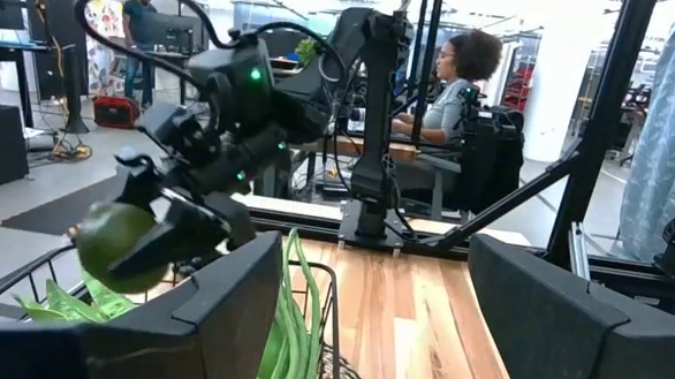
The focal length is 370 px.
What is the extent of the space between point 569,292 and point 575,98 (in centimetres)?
504.6

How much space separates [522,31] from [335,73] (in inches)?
191.00

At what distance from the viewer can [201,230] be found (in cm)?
31.4

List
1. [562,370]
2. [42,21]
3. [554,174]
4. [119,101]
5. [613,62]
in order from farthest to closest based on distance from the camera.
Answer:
1. [119,101]
2. [42,21]
3. [554,174]
4. [613,62]
5. [562,370]

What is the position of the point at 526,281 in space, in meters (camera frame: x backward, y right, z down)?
(-0.077, 0.040, 0.019)

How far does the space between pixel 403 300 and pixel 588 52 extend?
473.3 cm

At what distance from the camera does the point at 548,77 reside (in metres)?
4.270

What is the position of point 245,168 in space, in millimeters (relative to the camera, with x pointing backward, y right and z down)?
(-345, -84, -19)

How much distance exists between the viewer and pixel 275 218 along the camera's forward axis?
80.7 cm

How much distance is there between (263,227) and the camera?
2.500 feet

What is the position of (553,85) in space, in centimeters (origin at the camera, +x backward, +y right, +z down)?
(-425.4, 253.1, -121.5)

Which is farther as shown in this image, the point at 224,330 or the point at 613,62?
the point at 613,62

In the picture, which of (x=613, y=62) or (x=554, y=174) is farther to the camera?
(x=554, y=174)

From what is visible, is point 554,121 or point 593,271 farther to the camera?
point 554,121

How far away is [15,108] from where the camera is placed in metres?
2.943

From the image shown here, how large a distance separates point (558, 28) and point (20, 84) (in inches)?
221.65

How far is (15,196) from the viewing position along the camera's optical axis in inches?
108.99

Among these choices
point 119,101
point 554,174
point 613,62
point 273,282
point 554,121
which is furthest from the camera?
point 119,101

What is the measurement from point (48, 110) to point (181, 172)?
5.007m

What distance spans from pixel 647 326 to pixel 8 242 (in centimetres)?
288.8

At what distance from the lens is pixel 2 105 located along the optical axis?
284.5cm

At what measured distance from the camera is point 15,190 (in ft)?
9.360

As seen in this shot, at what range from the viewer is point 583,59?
4.092 meters
